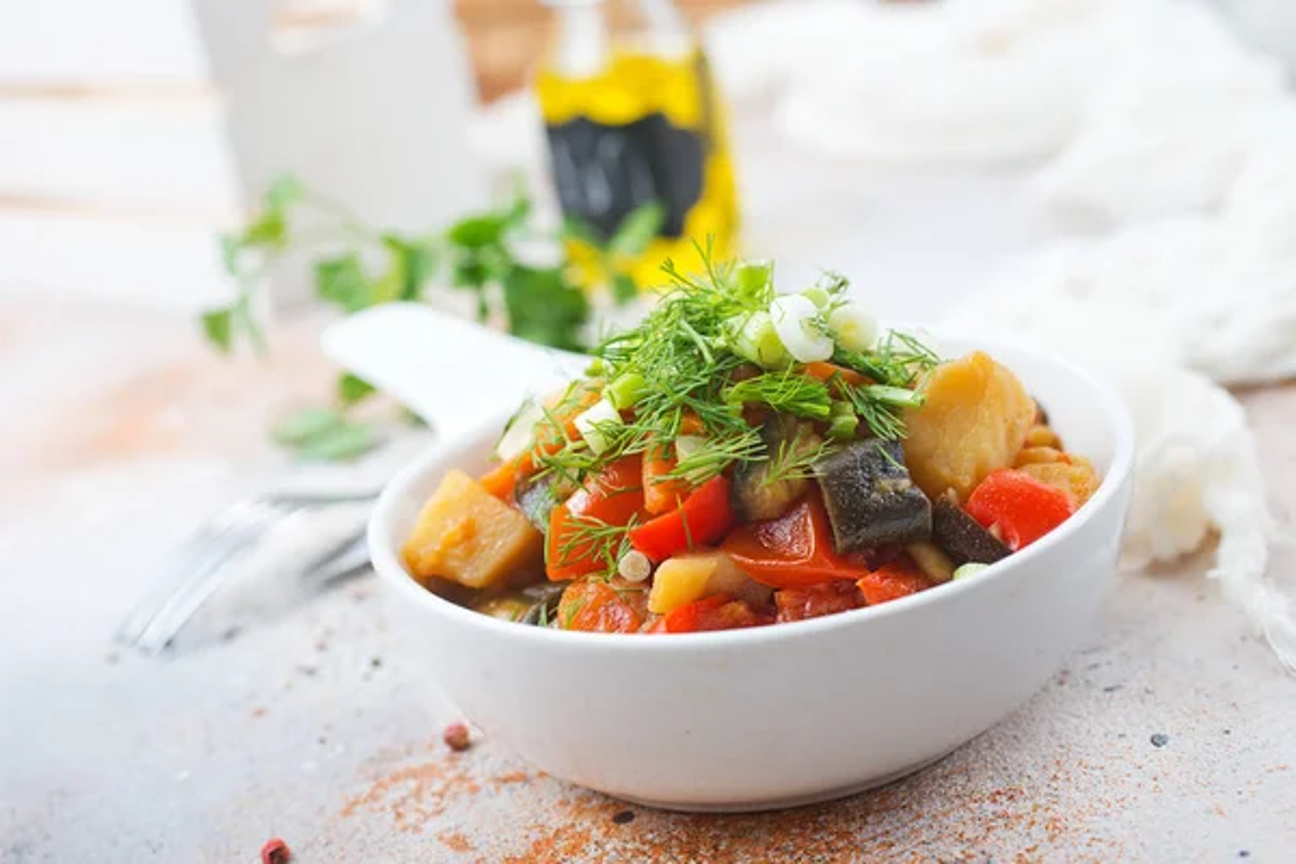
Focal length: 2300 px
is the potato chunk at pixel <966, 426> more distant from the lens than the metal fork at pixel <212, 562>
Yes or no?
No
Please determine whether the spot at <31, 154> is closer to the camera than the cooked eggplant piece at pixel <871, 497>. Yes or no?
No
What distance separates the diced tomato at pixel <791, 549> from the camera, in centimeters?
41.7 cm
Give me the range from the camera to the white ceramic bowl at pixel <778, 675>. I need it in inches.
15.6 in
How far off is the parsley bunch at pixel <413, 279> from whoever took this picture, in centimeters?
66.9 cm
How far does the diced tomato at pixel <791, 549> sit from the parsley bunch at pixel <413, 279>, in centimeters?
27.6 cm
